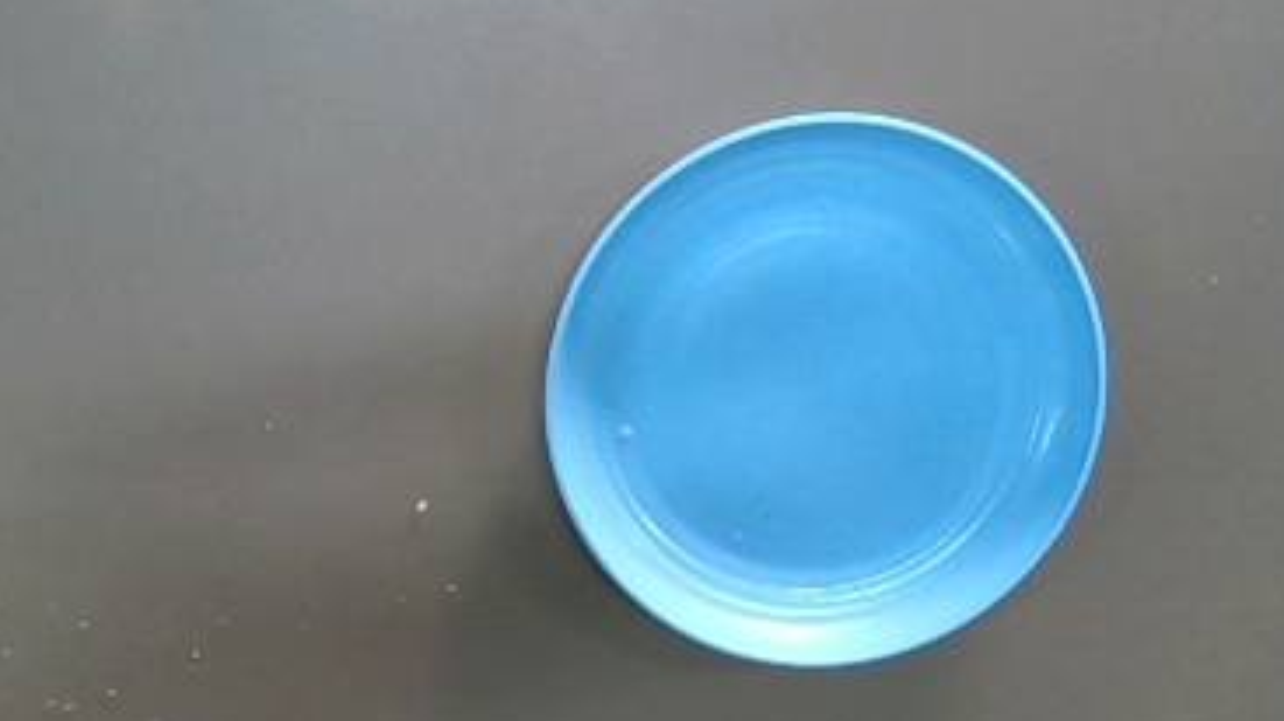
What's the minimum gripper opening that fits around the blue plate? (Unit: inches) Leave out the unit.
7.8
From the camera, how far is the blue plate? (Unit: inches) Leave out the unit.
19.4
